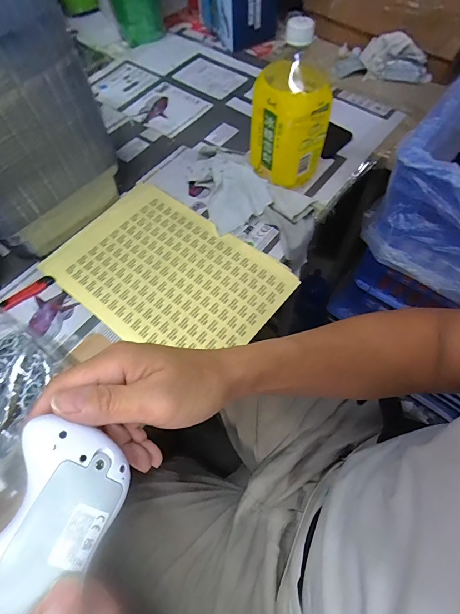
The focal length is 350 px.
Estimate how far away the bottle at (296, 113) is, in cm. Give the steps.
Edge pixels: (304, 16), (280, 186)
True size ≈ 23.1 cm
Apparent size = √((304 − 280)² + (186 − 16)²) = 172 px
Distance from the camera = focal length × true size / apparent size = 350 × 23.1 / 172 = 47.0 cm
